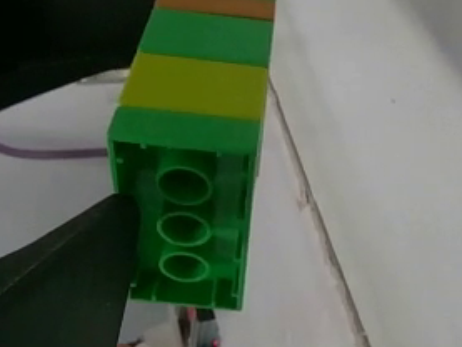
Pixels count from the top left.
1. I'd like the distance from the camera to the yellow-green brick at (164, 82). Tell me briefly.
14.8 cm or so.
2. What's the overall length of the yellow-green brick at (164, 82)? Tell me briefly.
Maybe 3.1 cm.
